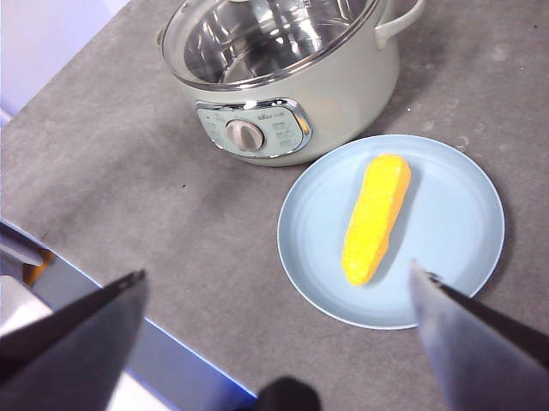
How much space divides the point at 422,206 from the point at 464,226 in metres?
0.041

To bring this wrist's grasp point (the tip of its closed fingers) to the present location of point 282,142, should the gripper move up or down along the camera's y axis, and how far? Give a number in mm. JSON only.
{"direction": "up", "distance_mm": 88}

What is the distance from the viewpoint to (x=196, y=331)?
38.3 cm

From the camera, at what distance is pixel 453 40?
47.5 centimetres

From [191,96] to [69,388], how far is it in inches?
13.30

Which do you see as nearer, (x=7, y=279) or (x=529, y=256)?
(x=529, y=256)

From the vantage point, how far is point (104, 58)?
2.474ft

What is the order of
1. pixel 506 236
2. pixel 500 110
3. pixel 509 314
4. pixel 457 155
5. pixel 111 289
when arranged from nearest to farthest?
1. pixel 111 289
2. pixel 509 314
3. pixel 506 236
4. pixel 457 155
5. pixel 500 110

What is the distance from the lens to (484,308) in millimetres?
104

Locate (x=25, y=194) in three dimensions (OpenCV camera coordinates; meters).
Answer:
(-0.394, -0.015, 0.598)

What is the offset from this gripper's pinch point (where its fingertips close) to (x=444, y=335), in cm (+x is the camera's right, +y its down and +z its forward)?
(4.6, 1.1, -2.4)

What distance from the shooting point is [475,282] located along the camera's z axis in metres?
0.309

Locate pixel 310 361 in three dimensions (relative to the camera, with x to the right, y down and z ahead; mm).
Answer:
(25, 135, 333)

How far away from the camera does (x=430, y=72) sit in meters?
0.461

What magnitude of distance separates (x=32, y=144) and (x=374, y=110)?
0.588m

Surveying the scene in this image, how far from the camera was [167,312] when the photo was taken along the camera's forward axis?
0.406 metres

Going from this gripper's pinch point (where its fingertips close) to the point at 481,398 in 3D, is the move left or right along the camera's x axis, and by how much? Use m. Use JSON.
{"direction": "right", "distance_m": 0.049}

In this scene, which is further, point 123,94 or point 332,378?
point 123,94

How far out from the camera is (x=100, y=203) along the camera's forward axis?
53.1 cm

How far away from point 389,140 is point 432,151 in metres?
0.043

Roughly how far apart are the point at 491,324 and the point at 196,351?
0.329 meters

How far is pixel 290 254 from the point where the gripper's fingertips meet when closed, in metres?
0.246

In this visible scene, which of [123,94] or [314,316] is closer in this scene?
[314,316]

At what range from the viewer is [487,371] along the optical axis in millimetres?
93

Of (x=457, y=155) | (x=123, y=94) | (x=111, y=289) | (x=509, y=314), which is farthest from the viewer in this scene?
(x=123, y=94)

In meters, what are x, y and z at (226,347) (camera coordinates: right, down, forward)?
(-0.051, 0.135, 0.365)

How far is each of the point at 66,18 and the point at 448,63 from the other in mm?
1371
